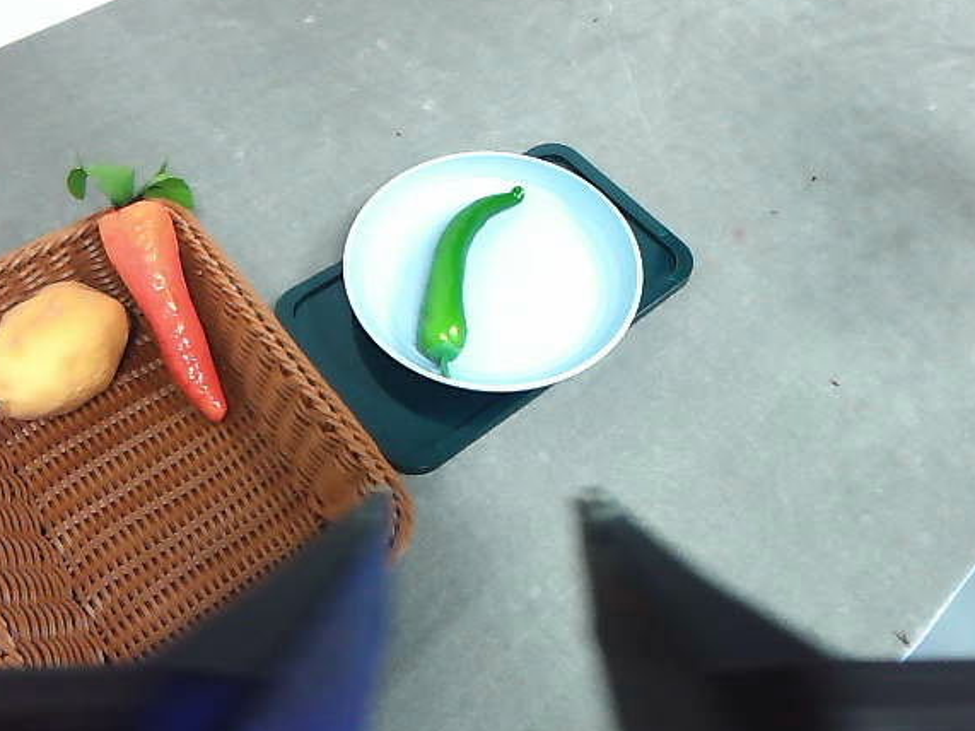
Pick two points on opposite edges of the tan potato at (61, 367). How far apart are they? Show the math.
Physical size ~ 6.4 cm
Opposite edges: (22, 303), (83, 402)
Apparent size = sqrt((83 - 22)**2 + (402 - 303)**2) = 116 px
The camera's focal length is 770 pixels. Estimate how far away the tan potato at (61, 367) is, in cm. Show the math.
Depth = focal length * physical size / apparent size = 770 * 6.4 / 116 = 42.5 cm
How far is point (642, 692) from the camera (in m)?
0.094
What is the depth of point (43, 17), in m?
0.666
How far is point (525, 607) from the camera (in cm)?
43.4
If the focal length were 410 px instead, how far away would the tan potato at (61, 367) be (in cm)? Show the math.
Depth = focal length * physical size / apparent size = 410 * 6.4 / 116 = 22.6 cm
